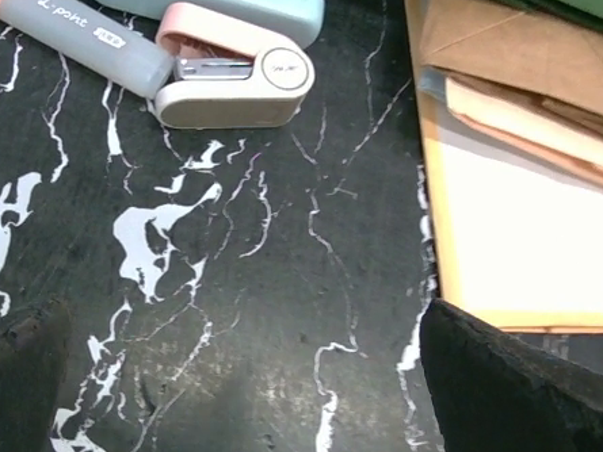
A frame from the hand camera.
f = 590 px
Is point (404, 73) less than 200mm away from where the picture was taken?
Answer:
no
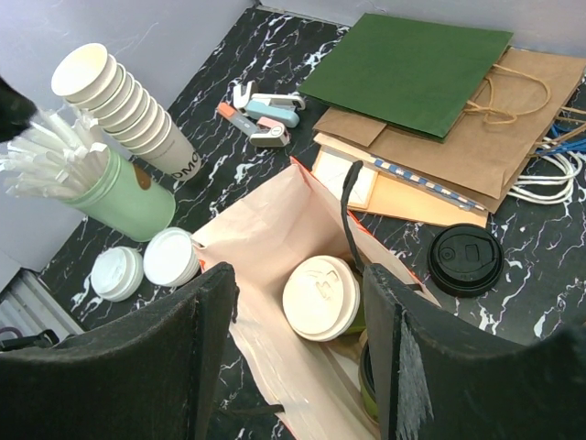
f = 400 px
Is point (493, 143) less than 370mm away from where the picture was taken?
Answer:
no
